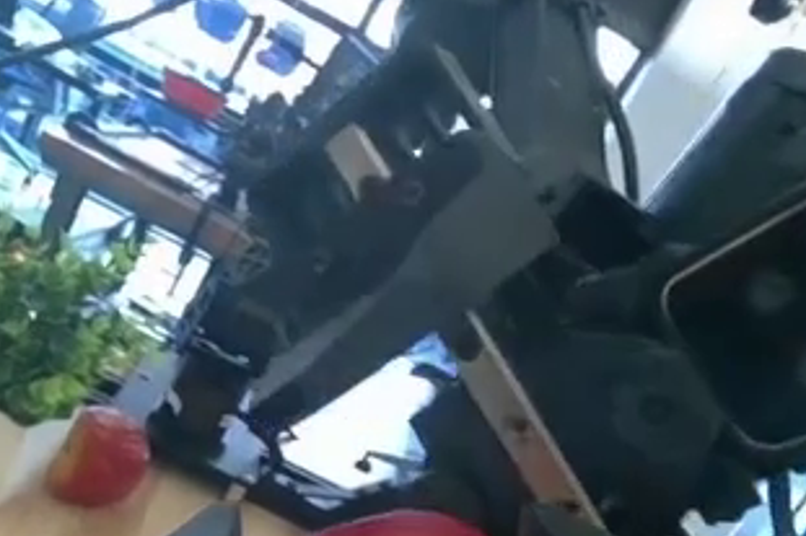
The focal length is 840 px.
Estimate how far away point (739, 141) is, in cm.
21.8
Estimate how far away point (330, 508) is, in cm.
67.6
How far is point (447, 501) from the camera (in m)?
0.195
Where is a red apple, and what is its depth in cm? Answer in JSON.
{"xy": [99, 464], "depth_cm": 52.0}
